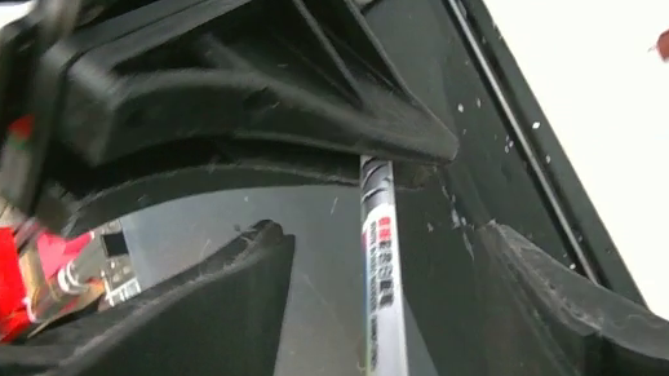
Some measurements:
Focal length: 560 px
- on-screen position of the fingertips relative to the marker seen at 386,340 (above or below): above
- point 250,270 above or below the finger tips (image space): below
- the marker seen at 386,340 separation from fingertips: 1.2 in
